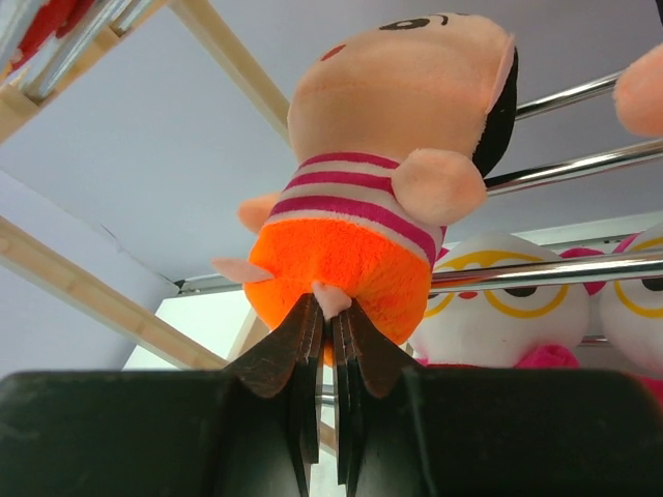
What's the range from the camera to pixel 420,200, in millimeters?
143mm
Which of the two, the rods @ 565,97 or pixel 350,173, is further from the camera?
the rods @ 565,97
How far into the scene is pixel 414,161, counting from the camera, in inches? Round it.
6in
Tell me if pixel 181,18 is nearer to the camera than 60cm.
yes
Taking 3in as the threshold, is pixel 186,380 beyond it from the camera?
no
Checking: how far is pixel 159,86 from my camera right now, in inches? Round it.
17in
